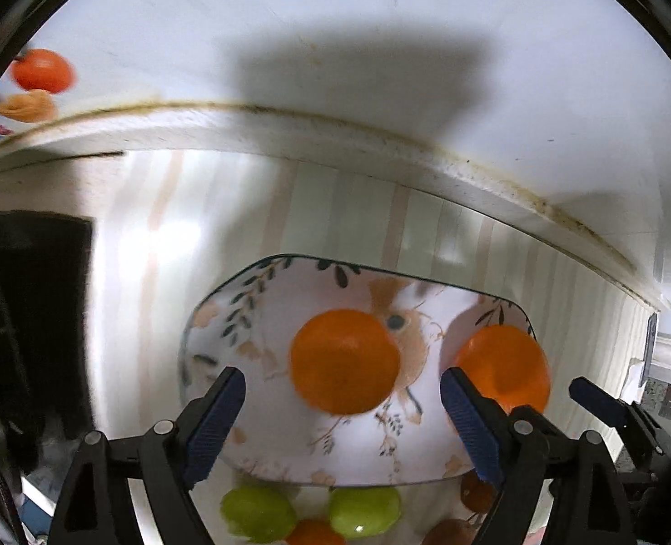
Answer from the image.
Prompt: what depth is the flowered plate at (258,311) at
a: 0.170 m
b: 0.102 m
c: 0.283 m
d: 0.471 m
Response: a

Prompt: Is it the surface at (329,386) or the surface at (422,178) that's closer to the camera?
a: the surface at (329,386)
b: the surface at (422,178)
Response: a

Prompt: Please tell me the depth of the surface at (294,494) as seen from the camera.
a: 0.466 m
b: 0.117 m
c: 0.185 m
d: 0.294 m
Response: c

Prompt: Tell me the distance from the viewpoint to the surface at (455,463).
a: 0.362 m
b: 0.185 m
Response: b

